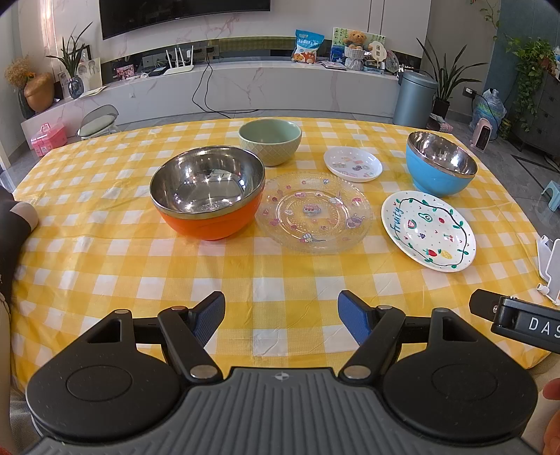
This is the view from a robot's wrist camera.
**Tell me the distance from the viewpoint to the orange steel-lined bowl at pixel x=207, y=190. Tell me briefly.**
Estimated at 301 mm.

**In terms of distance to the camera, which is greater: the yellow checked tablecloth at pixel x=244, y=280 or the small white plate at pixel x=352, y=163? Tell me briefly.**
That's the small white plate.

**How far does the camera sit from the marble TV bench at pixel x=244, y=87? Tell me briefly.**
It's about 1488 mm away.

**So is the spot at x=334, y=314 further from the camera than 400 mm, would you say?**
No.

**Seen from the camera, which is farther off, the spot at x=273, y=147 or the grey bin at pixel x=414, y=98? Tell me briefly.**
The grey bin at pixel x=414, y=98 is more distant.

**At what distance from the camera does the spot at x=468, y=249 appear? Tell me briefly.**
284 mm from the camera.

